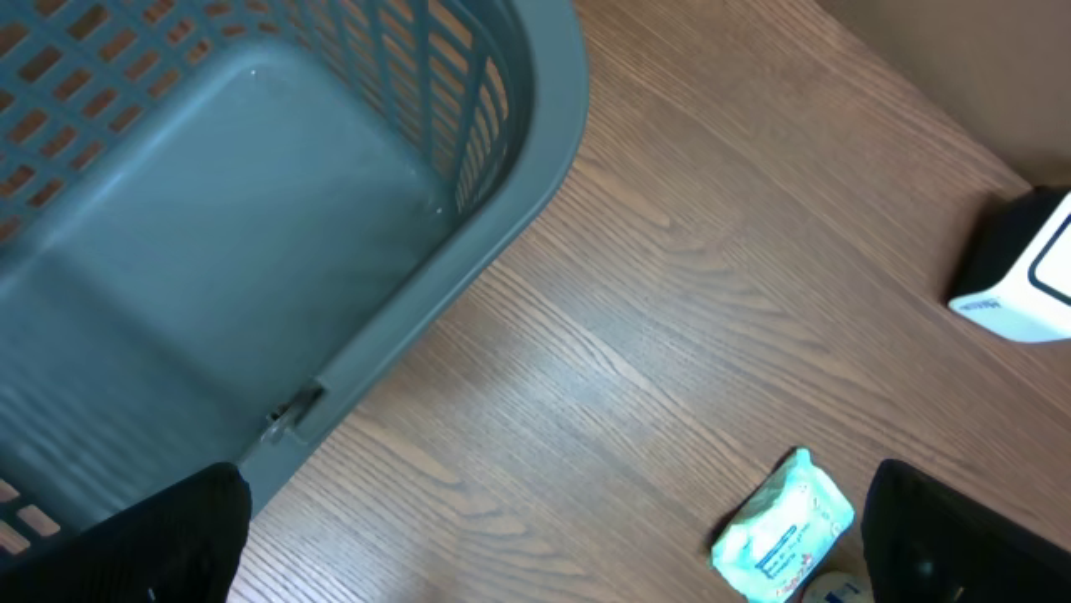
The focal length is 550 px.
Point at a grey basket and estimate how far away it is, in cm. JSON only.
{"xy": [285, 158], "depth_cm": 44.0}
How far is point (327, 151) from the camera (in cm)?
44.4
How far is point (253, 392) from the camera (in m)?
0.428
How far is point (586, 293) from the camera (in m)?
0.467
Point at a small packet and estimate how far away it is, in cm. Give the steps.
Location: (794, 518)
Edges: (749, 499), (819, 561)
Size in the image = sqrt((819 - 749)^2 + (561 - 499)^2) = 94 px
Real size: about 7.4 cm
Distance from the camera = focal length * real size / size in the image = 550 * 7.4 / 94 = 43.3 cm
